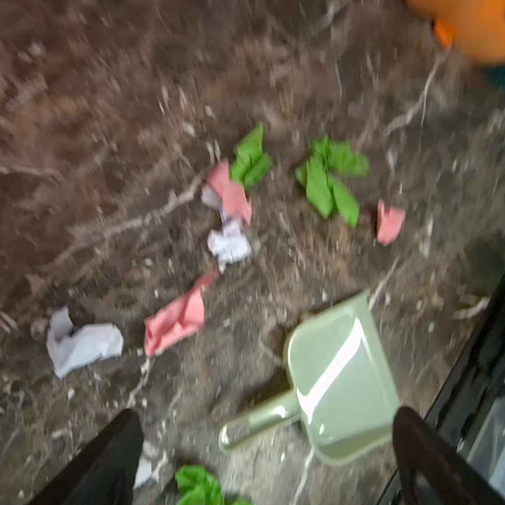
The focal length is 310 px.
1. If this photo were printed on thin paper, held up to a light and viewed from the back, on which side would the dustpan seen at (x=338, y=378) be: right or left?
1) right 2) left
2
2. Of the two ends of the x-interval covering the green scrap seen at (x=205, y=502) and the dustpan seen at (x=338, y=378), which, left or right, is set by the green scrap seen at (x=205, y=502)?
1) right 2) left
2
